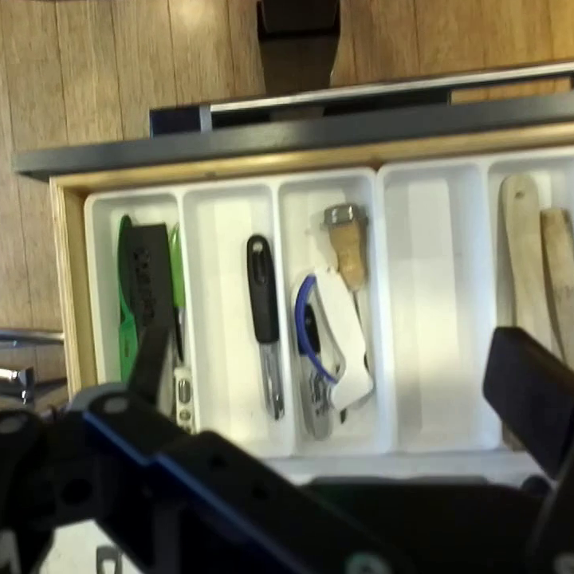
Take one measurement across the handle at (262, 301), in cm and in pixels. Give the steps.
Real size ≈ 10.9 cm
Edge pixels: (258, 234), (266, 344)
Size in pixels = √((266 - 258)² + (344 - 234)²) = 110 px
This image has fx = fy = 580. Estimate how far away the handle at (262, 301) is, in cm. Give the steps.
Distance from the camera = focal length × real size / size in pixels = 580 × 10.9 / 110 = 57.5 cm
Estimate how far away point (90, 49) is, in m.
1.419
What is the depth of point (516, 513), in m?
0.091
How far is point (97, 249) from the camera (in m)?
0.580
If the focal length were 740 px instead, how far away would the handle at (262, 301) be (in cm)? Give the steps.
Distance from the camera = focal length × real size / size in pixels = 740 × 10.9 / 110 = 73.3 cm
